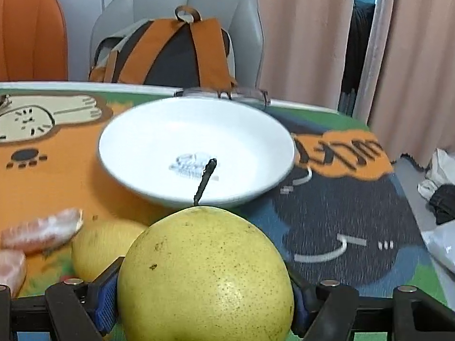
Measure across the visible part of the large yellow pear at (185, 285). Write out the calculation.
Real size ≈ 5.1 cm
Opposite edges: (117, 285), (291, 285)
Size in pixels = 291 − 117 = 174 px
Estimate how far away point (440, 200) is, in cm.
141.4
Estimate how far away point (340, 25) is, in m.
1.361
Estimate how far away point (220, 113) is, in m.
0.435
